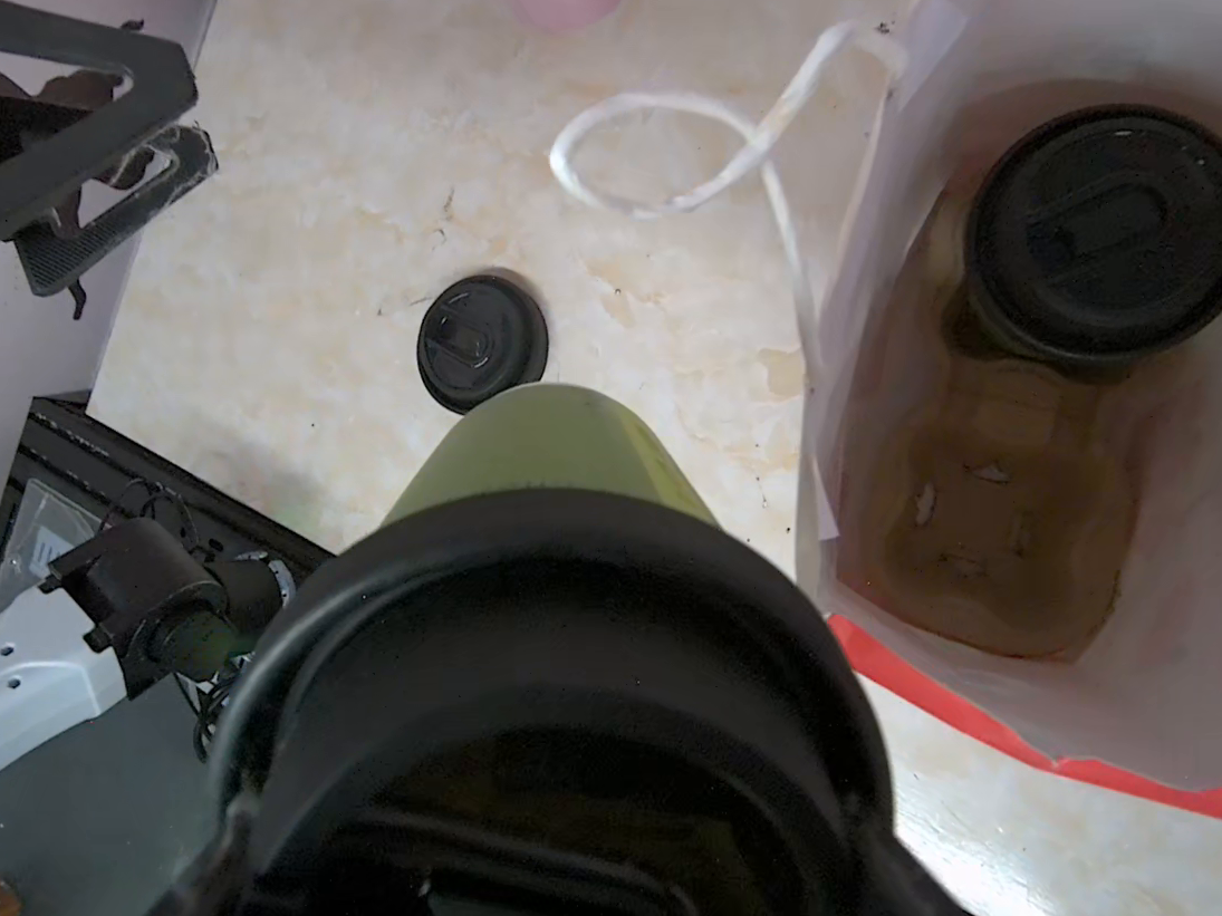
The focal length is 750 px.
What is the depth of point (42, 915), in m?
0.616
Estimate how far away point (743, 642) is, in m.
0.087
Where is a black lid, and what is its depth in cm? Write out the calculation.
Position in the image: (486, 330)
Endpoints: (417, 366), (540, 312)
Span in the image = sqrt((540 - 417)^2 + (366 - 312)^2) = 134 px
Real span ≈ 8.7 cm
Distance = focal length * real span / span in the image = 750 * 8.7 / 134 = 48.7 cm
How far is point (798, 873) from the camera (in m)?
0.079
